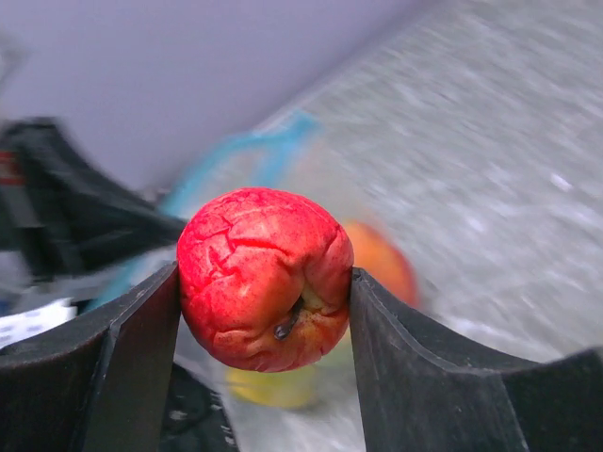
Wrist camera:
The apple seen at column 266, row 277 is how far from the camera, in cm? Approximately 11.8 centimeters.
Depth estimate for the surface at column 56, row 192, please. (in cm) Maybe 24.3 centimeters.
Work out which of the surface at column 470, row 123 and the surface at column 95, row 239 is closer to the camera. The surface at column 95, row 239, it seems.
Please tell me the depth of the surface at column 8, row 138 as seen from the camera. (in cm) About 22.1 centimeters.
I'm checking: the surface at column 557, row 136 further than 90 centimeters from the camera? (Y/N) N
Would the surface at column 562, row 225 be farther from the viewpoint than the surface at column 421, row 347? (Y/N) Y
